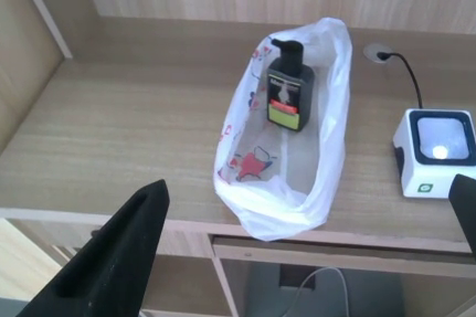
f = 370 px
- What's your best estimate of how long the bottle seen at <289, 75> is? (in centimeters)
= 12.7
